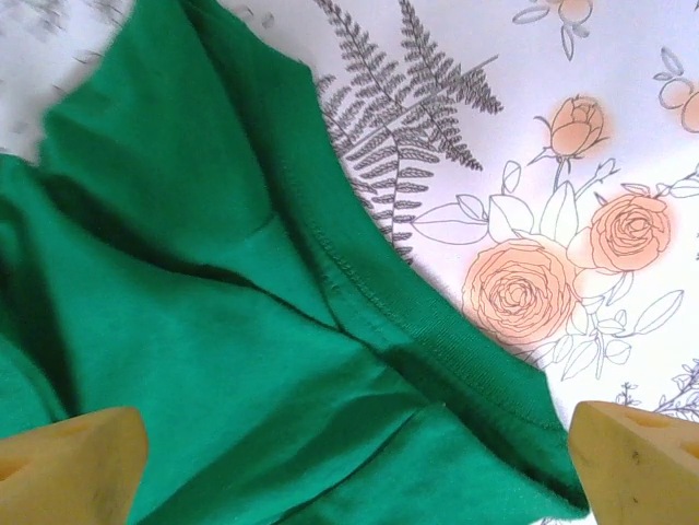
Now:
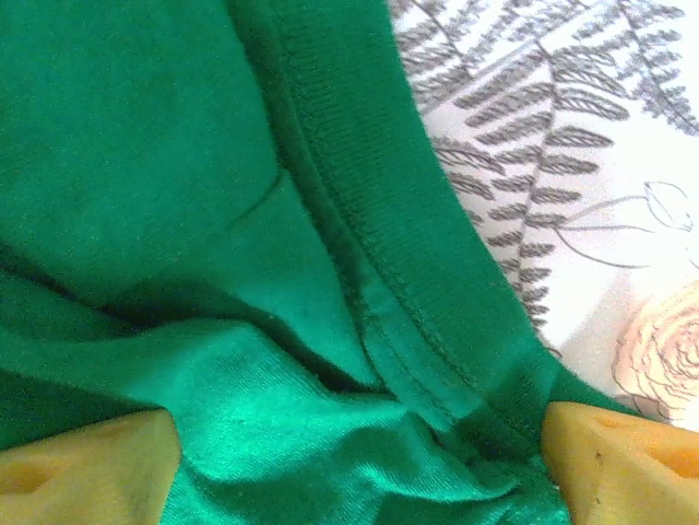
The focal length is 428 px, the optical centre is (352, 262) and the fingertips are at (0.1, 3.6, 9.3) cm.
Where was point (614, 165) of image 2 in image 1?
[437, 186]
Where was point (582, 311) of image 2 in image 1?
[436, 271]
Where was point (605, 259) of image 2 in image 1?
[442, 240]
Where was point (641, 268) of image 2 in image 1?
[464, 244]
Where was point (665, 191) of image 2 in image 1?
[469, 200]
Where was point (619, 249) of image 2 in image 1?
[449, 234]
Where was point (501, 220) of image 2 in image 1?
[379, 219]
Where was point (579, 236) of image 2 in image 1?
[425, 227]
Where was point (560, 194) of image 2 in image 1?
[410, 203]
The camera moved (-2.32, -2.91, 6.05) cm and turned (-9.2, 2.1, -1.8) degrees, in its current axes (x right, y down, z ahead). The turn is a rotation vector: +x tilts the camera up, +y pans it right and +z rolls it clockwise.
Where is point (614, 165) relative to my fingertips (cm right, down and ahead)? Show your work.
In image 1: (437, 186)
Lens distortion: small
Corrected for the turn = (437, 186) rotated by (9.2, -2.1, 1.8) degrees = (428, 116)
Shift in x = 428 - 614 = -186 px
Pixels from centre = 428 - 352 = 76 px
Depth = (focal length * move right - pixels from centre * move ahead) / shift = (428 * (-2.32) - 76 * 6.05) / (-186) = (-992.96 - 459.8) / (-186) = -1452.76 / (-186) = 7.8 cm
Right of the camera = (x - centre x) * depth / focal length = (614 - 352) * 7.8 / 428 = 4.8 cm
Down from the camera = (y - centre y) * depth / focal length = (165 - 262) * 7.8 / 428 = -1.8 cm
From the fingertips = (right, down, depth) - fingertips = (4.8, -1.8, 7.8) - (0.1, 3.6, 9.3) = (4.7, -5.4, -1.5) cm
Between the fingers? no
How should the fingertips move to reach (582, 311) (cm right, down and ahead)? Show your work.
In image 1: (436, 271)
Lens distortion: small
Corrected for the turn = (436, 271) rotated by (9.2, -2.1, 1.8) degrees = (421, 204)
Shift in x = 421 - 582 = -161 px
Pixels from centre = 421 - 352 = 69 px
Depth = (focal length * move right - pixels from centre * move ahead) / shift = (428 * (-2.32) - 69 * 6.05) / (-161) = (-992.96 - 417.45) / (-161) = -1410.41 / (-161) = 8.8 cm
Right of the camera = (x - centre x) * depth / focal length = (582 - 352) * 8.8 / 428 = 4.7 cm
Down from the camera = (y - centre y) * depth / focal length = (311 - 262) * 8.8 / 428 = 1.0 cm
From the fingertips = (right, down, depth) - fingertips = (4.7, 1.0, 8.8) - (0.1, 3.6, 9.3) = (4.6, -2.6, -0.5) cm
Between the fingers? no
